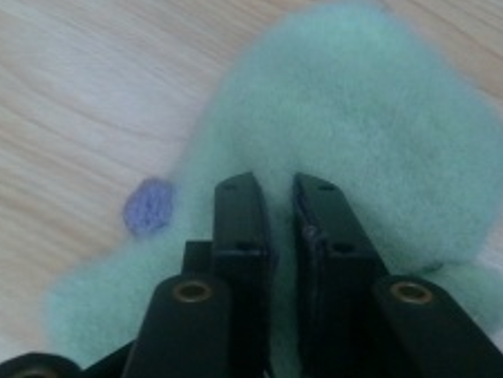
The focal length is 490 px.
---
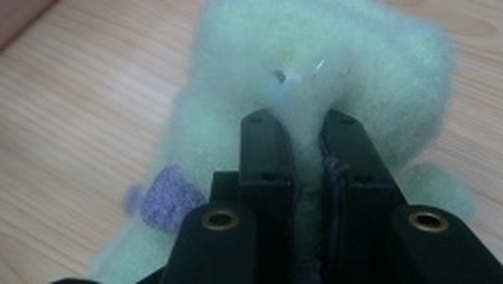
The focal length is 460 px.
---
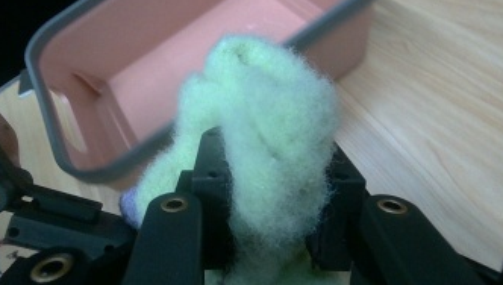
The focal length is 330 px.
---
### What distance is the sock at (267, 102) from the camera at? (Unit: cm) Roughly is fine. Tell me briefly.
Approximately 8cm.

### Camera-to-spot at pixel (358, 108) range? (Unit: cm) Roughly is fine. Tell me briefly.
Its depth is about 28cm.

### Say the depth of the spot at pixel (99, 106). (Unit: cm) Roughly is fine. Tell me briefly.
The camera is 34cm from the spot at pixel (99, 106).

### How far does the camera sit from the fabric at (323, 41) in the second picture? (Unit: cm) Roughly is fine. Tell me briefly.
It's about 9cm away.

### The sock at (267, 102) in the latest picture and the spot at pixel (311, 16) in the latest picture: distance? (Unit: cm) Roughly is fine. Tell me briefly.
Straight line: 29cm.

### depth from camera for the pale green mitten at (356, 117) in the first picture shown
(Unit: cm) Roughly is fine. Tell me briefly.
It's 11cm away.

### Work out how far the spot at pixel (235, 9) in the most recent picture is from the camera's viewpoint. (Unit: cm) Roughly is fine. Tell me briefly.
Roughly 37cm from the viewpoint.

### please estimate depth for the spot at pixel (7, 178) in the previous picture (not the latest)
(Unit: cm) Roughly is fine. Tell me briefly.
Approximately 22cm.

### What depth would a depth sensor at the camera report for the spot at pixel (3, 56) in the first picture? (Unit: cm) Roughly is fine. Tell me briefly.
Its depth is about 13cm.

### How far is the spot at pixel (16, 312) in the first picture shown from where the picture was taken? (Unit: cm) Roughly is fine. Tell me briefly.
Looks like 11cm.

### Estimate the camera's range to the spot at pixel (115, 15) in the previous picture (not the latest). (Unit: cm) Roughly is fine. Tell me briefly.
About 27cm from the camera.

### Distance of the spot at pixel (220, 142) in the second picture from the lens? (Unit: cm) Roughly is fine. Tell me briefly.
The depth is 10cm.

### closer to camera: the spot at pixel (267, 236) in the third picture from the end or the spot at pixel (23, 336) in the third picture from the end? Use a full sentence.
The nearer one is the spot at pixel (267, 236) in the third picture from the end.

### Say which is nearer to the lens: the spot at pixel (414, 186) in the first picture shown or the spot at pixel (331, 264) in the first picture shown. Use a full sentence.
The spot at pixel (331, 264) in the first picture shown is the nearer one.

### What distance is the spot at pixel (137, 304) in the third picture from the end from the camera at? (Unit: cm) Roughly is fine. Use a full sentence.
The camera is 9cm from the spot at pixel (137, 304) in the third picture from the end.

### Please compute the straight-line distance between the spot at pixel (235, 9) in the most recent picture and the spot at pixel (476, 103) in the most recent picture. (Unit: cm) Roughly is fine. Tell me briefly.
25cm or so.

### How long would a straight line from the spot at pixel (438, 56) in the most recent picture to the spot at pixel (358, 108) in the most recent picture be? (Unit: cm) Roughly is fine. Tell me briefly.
That's roughly 8cm.

